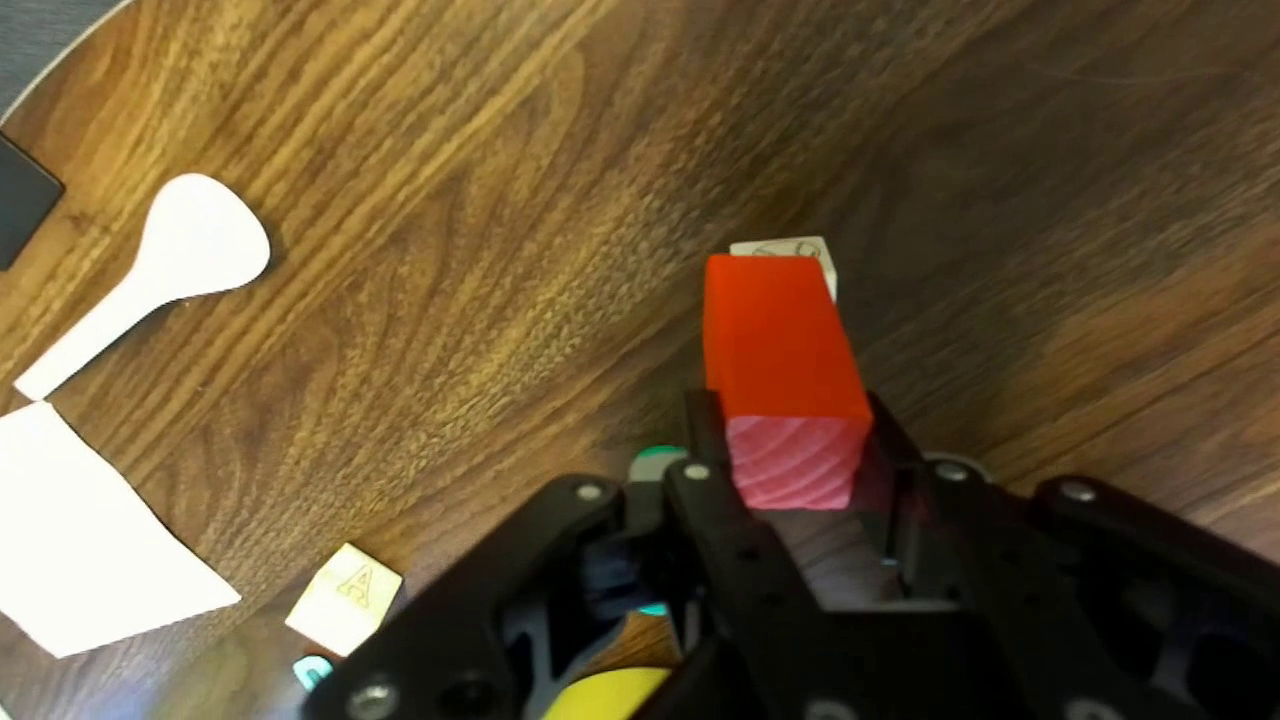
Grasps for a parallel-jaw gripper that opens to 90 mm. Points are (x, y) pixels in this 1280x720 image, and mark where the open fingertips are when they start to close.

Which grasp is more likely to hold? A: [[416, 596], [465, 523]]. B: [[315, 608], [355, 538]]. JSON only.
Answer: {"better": "B", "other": "misses"}

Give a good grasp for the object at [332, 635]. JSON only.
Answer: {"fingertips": [[292, 558], [410, 608]]}

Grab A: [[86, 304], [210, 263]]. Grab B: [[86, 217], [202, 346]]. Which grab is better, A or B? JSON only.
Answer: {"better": "B", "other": "too_narrow"}

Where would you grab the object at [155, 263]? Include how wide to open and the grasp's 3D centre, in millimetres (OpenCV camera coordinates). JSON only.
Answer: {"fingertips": [[111, 226], [195, 322]], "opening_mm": 41, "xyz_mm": [-174, -31, 261]}

